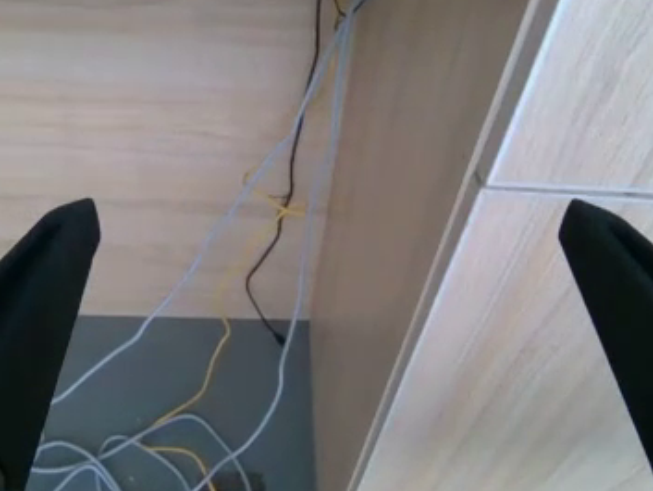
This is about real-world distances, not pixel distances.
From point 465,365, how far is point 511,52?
271 mm

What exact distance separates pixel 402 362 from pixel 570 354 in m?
0.13

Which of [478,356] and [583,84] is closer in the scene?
[583,84]

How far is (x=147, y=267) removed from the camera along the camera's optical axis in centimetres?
115.2

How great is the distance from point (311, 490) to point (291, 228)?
44.3cm

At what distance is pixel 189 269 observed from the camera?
1.16m

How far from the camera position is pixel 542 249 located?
1.340 feet

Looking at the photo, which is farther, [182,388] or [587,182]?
[182,388]

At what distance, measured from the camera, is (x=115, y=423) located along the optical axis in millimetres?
1103

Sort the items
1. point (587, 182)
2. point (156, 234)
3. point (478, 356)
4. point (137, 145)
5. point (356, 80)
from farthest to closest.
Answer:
point (156, 234)
point (137, 145)
point (356, 80)
point (478, 356)
point (587, 182)

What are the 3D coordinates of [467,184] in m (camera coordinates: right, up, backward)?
(0.083, 0.036, -0.381)

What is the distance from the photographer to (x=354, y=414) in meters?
0.72

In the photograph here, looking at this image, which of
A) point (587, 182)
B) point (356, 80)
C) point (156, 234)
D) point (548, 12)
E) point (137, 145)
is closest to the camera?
point (548, 12)

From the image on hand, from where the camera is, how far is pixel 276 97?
2.964 feet

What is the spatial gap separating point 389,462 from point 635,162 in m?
0.40

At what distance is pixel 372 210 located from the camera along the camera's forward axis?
2.185ft

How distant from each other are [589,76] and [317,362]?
0.86 metres

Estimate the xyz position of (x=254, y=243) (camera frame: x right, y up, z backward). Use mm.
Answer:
(-128, 1, -1114)

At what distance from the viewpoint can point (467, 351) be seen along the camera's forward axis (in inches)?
19.34

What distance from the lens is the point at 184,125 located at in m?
0.93

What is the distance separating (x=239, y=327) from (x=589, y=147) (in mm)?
973

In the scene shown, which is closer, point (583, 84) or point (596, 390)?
point (583, 84)

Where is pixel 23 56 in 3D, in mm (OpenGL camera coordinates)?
(-416, 258, -841)
